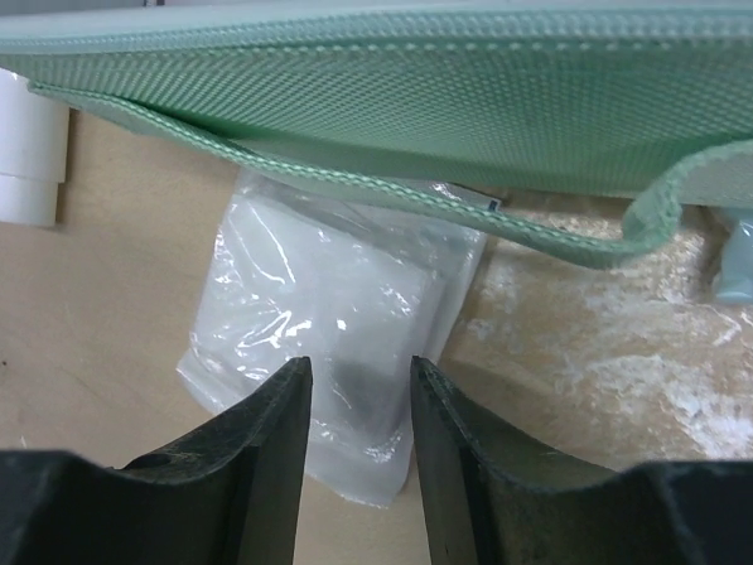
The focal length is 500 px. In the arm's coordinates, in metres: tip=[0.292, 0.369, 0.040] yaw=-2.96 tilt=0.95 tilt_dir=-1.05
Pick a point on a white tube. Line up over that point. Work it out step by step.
White tube: at (23, 125)
Where the gripper would land: (373, 366)
Offset right in the image ≈ -0.145 m
Offset up in the image ≈ 0.094 m
Image right, in the arm's axes = (cos(yaw), sin(yaw)) = (cos(-2.96), sin(-2.96)) = (-0.984, -0.181)
Image up, in the arm's axes = (-sin(yaw), cos(yaw)) = (0.181, -0.984)
Move = offset right · image right + offset up · image up = -0.145 · (-0.984, -0.181) + 0.094 · (0.181, -0.984) = (0.160, -0.066) m
Goal = tip + move = (0.292, 0.369) + (0.160, -0.066) = (0.452, 0.303) m
Distance to move = √(0.160² + (-0.066)²) = 0.173 m
Already lined up (within 0.02 m)? 0.173 ≥ 0.02, so no
